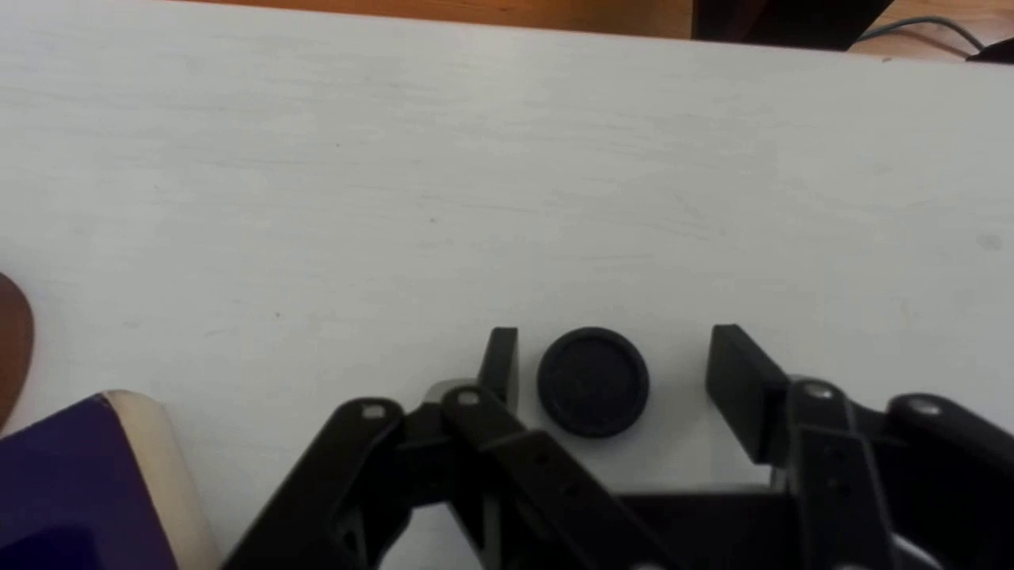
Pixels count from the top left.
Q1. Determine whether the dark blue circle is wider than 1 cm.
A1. Yes

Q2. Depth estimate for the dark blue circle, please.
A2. Maybe 16.3 cm.

